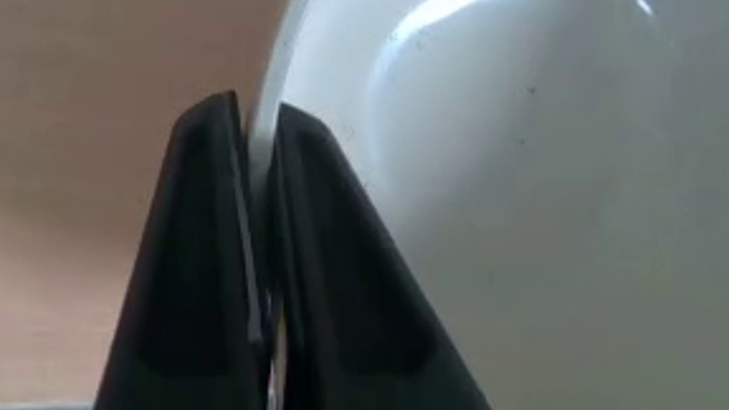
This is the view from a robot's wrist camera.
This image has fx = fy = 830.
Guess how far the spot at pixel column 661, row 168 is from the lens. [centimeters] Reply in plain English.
The spot at pixel column 661, row 168 appears at a camera distance of 19.9 centimetres.
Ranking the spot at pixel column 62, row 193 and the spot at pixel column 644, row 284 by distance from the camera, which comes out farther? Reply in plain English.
When the spot at pixel column 62, row 193 and the spot at pixel column 644, row 284 are compared by camera distance, the farther is the spot at pixel column 644, row 284.
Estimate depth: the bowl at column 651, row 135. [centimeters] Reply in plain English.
The estimated depth of the bowl at column 651, row 135 from the camera is 19.8 centimetres.
